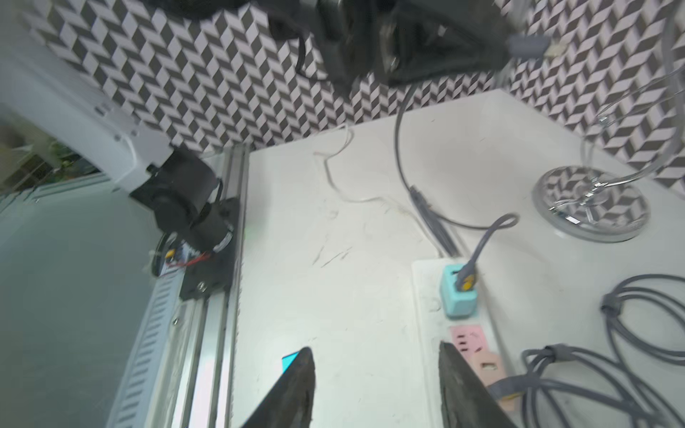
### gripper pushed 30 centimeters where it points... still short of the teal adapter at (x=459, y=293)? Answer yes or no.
No.

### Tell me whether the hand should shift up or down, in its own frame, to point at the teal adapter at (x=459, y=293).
Down.

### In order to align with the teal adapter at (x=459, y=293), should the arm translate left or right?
Right.

